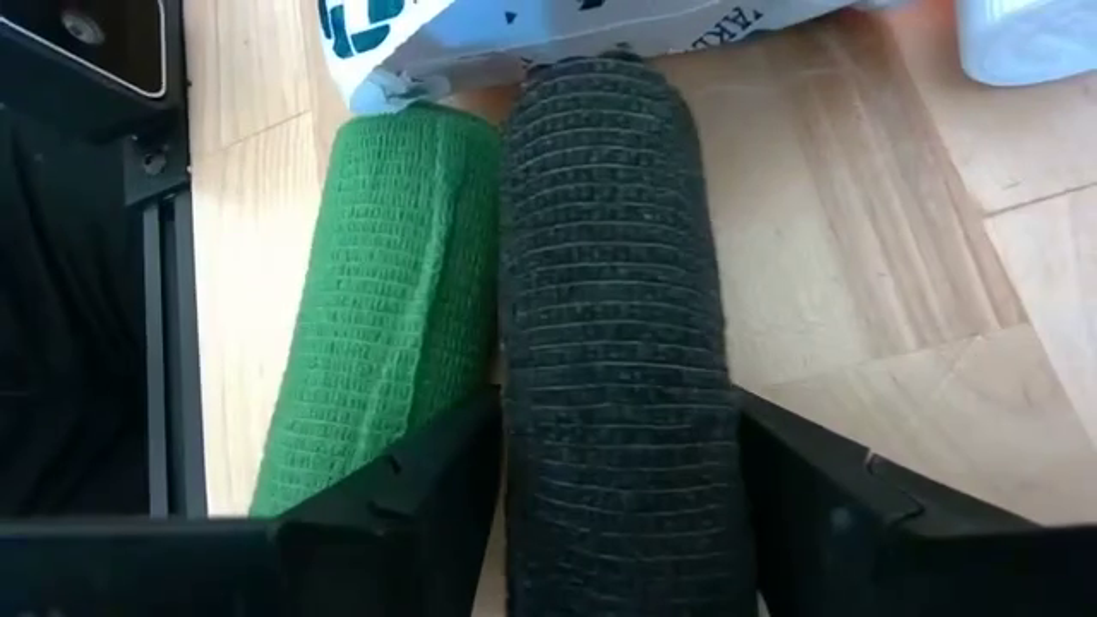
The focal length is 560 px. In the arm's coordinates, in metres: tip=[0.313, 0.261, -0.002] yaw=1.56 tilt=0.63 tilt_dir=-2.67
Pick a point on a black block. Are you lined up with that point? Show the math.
Black block: at (609, 448)
Where the gripper would land if lowered vertically: (604, 404)
Error right in the image ≈ 0.007 m
Error up in the image ≈ -0.007 m
Image right, in the arm's axes = (cos(yaw), sin(yaw)) = (cos(1.56), sin(1.56)) = (0.011, 1.000)
Image up, in the arm's axes = (-sin(yaw), cos(yaw)) = (-1.000, 0.011)
Move = error right × image right + error up × image up = 0.007 × (0.011, 1.000) + (-0.007) × (-1.000, 0.011) = (0.007, 0.007) m
Goal = tip + move = (0.313, 0.261) + (0.007, 0.007) = (0.320, 0.268) m
Distance to move = √(0.007² + 0.007²) = 0.010 m
Lined up (within 0.02 m)? 0.010 < 0.02, so yes
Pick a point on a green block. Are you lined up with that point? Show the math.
Green block: at (386, 292)
Where the gripper would land if lowered vertically: (604, 404)
Error right in the image ≈ -0.029 m
Error up in the image ≈ 0.018 m
Image right, in the arm's axes = (cos(yaw), sin(yaw)) = (cos(1.56), sin(1.56)) = (0.011, 1.000)
Image up, in the arm's axes = (-sin(yaw), cos(yaw)) = (-1.000, 0.011)
Move = error right × image right + error up × image up = -0.029 × (0.011, 1.000) + 0.018 × (-1.000, 0.011) = (-0.018, -0.029) m
Goal = tip + move = (0.313, 0.261) + (-0.018, -0.029) = (0.295, 0.232) m
Distance to move = √((-0.018)² + (-0.029)²) = 0.034 m
Lined up (within 0.02 m)? 0.034 ≥ 0.02, so no
